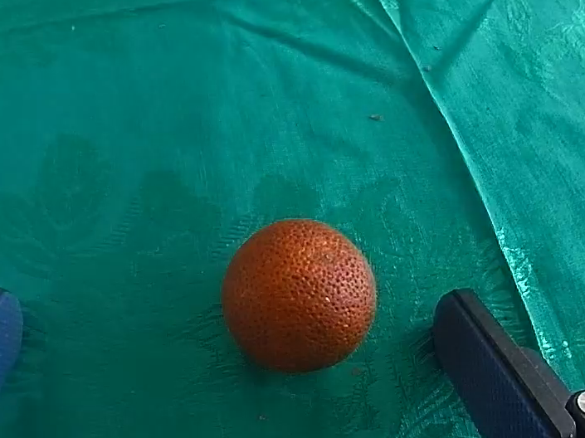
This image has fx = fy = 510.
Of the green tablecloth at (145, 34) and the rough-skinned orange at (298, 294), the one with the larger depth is the green tablecloth.
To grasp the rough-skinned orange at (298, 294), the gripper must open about 3 centimetres.
